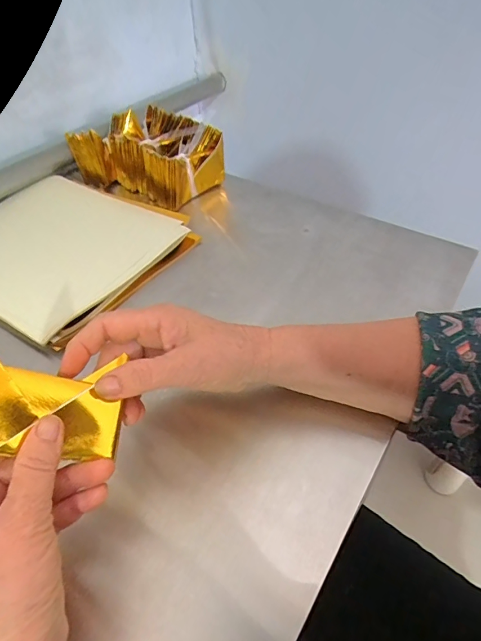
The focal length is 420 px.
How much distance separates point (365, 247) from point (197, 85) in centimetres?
55.8

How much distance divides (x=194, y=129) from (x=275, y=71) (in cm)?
22.0

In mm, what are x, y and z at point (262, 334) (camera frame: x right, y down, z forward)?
(16, 10, 309)

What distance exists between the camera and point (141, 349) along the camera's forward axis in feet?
1.001

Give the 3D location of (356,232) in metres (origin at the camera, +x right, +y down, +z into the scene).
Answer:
(0.141, -0.107, 0.509)

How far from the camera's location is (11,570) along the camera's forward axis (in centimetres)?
19.3

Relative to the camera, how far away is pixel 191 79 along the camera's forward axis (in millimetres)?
825

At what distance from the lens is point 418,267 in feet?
1.518

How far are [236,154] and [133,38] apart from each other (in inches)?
12.25

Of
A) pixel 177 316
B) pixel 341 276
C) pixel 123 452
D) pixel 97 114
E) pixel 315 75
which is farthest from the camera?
pixel 97 114

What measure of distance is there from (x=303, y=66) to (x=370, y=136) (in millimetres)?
139

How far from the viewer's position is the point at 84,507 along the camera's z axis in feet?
0.823

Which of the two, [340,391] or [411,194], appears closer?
[340,391]

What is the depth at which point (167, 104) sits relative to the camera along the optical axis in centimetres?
84.5

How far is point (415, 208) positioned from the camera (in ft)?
2.514

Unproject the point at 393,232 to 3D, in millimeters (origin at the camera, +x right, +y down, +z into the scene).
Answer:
(186, -107, 510)

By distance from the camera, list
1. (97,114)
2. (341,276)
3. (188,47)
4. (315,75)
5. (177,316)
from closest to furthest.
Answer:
(177,316) → (341,276) → (315,75) → (97,114) → (188,47)

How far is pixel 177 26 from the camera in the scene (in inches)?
29.66

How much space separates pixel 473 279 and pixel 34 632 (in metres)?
0.812

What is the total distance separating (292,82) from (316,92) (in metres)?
0.061

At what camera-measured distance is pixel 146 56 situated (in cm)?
75.8

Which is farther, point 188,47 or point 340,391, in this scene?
point 188,47
